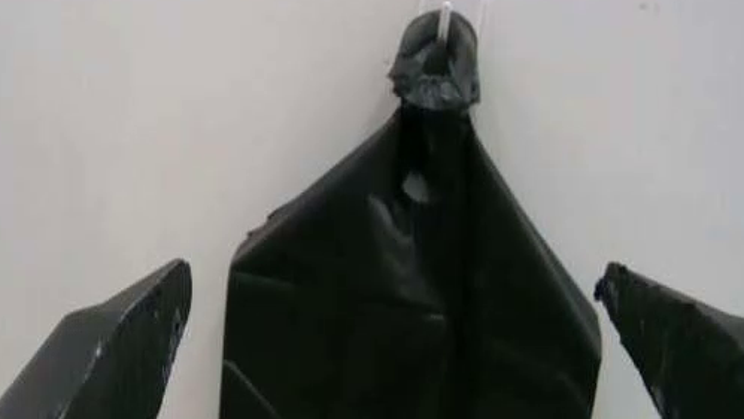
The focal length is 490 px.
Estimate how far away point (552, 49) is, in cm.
37.3
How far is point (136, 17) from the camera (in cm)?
46.8
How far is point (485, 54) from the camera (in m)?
0.386
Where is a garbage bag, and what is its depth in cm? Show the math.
Position in the image: (412, 339)
Edges: (229, 294), (595, 320)
Apparent span = √((595 − 229)² + (320 − 294)²) = 367 px
Physical span ≈ 28.6 cm
Distance from the camera = focal length × physical span ÷ apparent span = 490 × 28.6 ÷ 367 = 38.2 cm
